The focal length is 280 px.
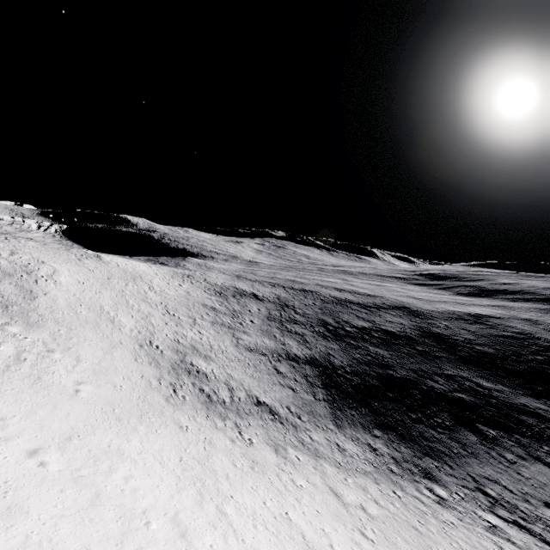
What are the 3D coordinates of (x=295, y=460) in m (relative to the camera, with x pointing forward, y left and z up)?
(24.44, -1.79, -16.46)

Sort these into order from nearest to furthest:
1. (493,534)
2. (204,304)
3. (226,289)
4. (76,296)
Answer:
(493,534)
(76,296)
(204,304)
(226,289)

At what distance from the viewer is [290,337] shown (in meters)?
50.7

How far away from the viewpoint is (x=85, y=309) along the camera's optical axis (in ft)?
111

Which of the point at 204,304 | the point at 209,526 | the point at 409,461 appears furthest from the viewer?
the point at 204,304

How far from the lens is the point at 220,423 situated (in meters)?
26.5

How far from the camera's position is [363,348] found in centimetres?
5069

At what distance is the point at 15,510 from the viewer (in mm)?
10891

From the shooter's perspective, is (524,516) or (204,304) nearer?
(524,516)

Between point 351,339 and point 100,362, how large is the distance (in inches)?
1650

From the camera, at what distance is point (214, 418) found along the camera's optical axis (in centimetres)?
2670

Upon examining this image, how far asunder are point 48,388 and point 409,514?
28.7 meters

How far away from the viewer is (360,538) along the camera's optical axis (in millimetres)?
17047

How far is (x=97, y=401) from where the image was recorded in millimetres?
21641

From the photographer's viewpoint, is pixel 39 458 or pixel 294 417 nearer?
pixel 39 458

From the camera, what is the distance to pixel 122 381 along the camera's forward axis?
2591 centimetres

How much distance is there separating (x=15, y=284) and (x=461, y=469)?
50983mm

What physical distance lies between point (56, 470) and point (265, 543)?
11.3 metres

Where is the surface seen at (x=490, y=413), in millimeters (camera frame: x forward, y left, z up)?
(34594, -27080, -17459)

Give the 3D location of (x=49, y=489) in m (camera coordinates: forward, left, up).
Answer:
(12.54, 10.29, -9.78)

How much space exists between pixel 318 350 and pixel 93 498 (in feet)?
127

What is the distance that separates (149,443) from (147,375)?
32.1ft

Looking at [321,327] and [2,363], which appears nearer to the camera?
[2,363]
